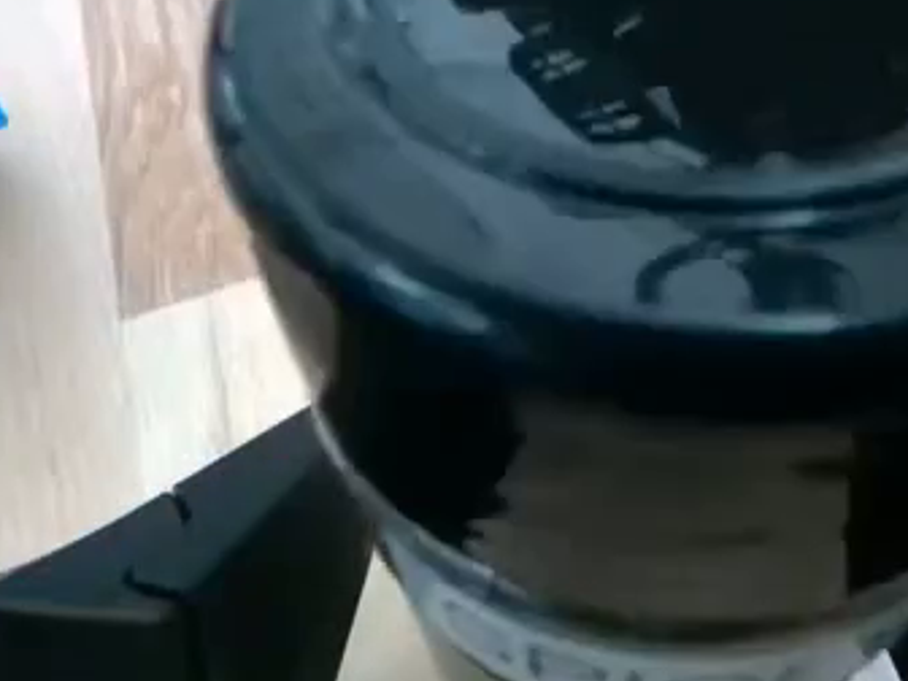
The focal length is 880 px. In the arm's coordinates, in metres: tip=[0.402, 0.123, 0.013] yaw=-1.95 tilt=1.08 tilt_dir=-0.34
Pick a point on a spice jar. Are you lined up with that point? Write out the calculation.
Spice jar: at (730, 271)
Where the gripper would land if it went straight down: (613, 421)
Error right in the image ≈ 0.004 m
Error up in the image ≈ -0.029 m, ignoring height (the point only appears above the landing spot because of the viewpoint)
Image right, in the arm's axes = (cos(yaw), sin(yaw)) = (cos(-1.95), sin(-1.95)) = (-0.370, -0.929)
Image up, in the arm's axes = (-sin(yaw), cos(yaw)) = (0.929, -0.370)
Move = error right · image right + error up · image up = 0.004 · (-0.370, -0.929) + (-0.029) · (0.929, -0.370) = (-0.028, 0.007) m
Target = tip + move = (0.402, 0.123) + (-0.028, 0.007) = (0.374, 0.130) m
Length of the move = √((-0.028)² + 0.007²) = 0.029 m
Lined up (within 0.02 m)? 0.029 ≥ 0.02, so no
